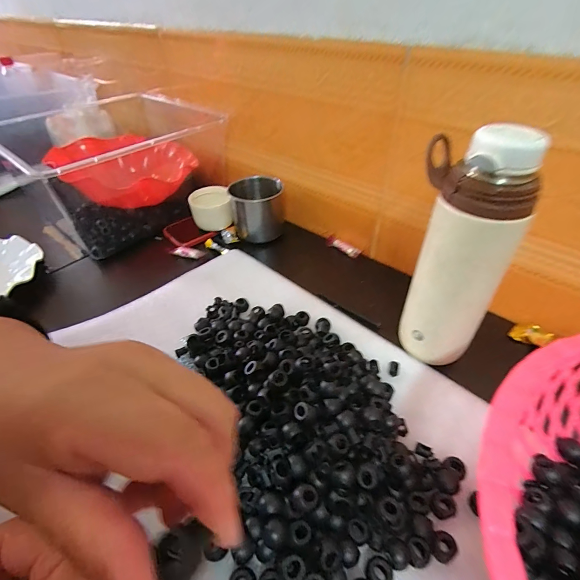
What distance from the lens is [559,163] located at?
0.972 feet

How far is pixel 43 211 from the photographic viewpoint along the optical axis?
604 mm

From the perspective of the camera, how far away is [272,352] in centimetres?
32.2

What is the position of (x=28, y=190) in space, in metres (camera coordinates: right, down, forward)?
(-0.495, -0.188, 0.632)

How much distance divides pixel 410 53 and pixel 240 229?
307mm

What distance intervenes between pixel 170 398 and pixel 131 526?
40mm

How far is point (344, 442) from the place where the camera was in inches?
10.08

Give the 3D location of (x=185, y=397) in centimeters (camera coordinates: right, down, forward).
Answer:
(-3.8, 3.9, 12.2)

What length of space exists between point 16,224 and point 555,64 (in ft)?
2.522

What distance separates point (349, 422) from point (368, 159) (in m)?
0.315

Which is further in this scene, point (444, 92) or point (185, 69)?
point (185, 69)

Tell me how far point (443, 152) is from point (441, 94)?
0.354 ft

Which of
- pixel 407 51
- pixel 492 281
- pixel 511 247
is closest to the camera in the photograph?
pixel 511 247

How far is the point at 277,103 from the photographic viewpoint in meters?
0.470

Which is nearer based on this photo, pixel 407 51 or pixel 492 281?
pixel 492 281

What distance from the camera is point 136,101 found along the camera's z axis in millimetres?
656

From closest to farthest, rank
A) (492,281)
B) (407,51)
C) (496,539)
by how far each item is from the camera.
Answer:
1. (496,539)
2. (492,281)
3. (407,51)

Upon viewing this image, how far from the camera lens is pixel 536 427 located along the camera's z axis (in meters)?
0.247

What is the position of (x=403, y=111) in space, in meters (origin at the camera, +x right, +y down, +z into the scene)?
(0.123, -0.193, 0.363)

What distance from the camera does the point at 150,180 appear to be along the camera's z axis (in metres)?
0.523

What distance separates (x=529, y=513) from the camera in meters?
0.212

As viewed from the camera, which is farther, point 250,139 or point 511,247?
point 250,139

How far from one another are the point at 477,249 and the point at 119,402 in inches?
9.91
